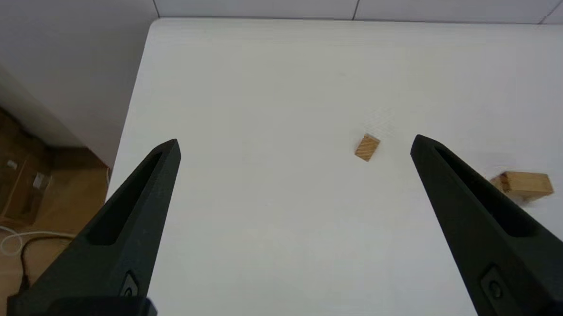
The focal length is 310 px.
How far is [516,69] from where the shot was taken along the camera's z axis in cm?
59.9

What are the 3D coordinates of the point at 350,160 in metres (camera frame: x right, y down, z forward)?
(0.108, 0.005, 0.486)

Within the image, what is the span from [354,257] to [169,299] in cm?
24.6

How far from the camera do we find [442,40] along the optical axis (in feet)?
2.050

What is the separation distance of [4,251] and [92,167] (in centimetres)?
41.5

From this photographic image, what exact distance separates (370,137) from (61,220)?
1.242 meters

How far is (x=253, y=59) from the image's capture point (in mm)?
573

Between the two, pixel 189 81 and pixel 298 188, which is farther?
pixel 189 81

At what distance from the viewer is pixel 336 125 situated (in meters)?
0.515

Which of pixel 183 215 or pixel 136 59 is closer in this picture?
pixel 183 215

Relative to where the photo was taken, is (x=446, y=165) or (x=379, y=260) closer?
(x=446, y=165)

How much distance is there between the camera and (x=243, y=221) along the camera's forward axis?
1.412ft

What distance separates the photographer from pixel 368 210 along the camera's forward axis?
449mm

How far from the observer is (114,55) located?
705mm

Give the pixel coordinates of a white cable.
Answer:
(15, 237)

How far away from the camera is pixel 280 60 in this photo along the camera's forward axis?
1.892 ft

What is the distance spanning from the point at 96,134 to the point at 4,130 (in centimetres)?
30.1

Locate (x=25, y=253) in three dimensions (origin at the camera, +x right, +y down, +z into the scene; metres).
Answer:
(-0.943, 0.355, 1.104)

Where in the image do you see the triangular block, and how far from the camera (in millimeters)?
(366, 147), 483 millimeters
